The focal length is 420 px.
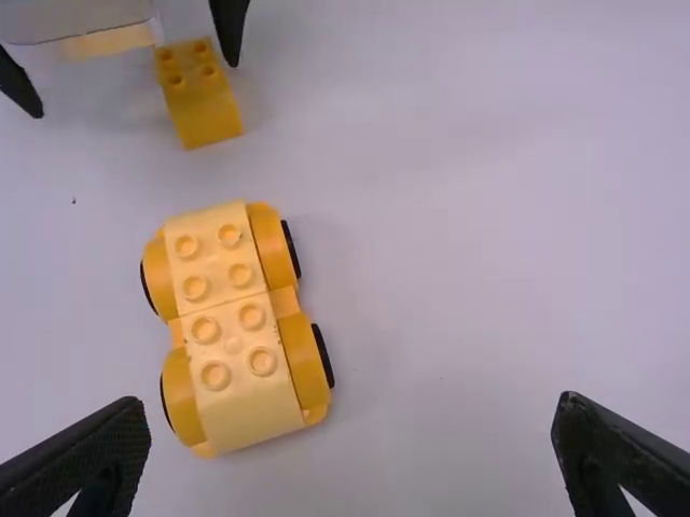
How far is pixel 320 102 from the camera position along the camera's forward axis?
232 millimetres

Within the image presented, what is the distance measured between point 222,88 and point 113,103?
6.6 centimetres

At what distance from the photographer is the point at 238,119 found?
214 millimetres

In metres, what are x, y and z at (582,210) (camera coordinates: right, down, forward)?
(0.121, -0.027, 0.216)

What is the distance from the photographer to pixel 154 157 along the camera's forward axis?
0.703ft

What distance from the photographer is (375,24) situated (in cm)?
25.6

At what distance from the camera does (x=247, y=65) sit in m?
0.239

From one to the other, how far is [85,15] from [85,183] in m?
0.115

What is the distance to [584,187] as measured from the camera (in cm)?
22.1

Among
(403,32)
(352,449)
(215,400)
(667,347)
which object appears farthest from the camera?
(403,32)

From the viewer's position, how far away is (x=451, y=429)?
17.5 cm

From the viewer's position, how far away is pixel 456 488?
16.7 centimetres

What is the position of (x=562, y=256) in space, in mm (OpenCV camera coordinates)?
(106, -3, 206)

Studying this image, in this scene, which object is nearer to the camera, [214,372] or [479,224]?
[214,372]

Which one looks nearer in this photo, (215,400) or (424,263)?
(215,400)

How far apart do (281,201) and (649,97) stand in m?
0.224

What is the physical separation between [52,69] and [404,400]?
0.836ft

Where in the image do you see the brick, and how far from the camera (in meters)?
(199, 97), 0.205 meters
